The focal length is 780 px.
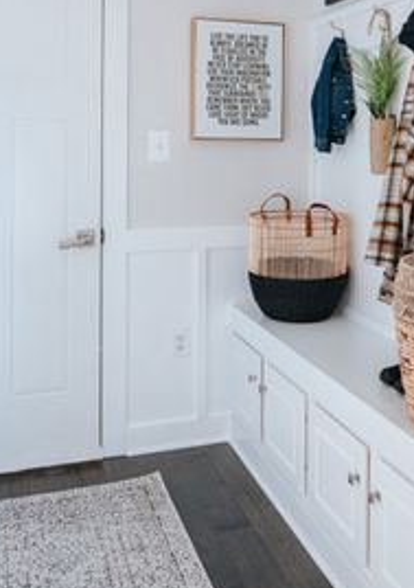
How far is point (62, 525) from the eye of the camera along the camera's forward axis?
2.75m

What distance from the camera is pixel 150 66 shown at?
3.08 metres

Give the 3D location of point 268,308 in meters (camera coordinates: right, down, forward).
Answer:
(0.23, 0.05, 2.98)

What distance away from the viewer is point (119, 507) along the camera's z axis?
2.86 m

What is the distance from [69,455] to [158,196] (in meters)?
1.08

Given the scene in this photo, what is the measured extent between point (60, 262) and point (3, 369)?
1.51ft

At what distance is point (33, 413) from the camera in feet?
10.5

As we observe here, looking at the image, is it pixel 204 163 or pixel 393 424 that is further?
pixel 204 163

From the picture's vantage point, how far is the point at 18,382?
10.4 ft

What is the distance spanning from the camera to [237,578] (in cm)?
242

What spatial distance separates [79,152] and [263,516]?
151cm

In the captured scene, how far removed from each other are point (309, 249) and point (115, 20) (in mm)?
1175

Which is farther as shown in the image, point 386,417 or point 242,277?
point 242,277

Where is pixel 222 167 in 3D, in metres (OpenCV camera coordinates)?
(0.07, -0.53, 3.24)

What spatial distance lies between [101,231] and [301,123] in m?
0.96

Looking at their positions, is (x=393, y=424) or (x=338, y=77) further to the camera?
(x=338, y=77)

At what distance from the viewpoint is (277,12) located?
10.5 ft

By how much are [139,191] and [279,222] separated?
594mm

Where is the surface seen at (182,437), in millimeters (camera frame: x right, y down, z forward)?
(-93, 580, 3369)

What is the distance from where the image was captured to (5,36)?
9.57 ft

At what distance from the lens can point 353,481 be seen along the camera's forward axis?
2.18 m
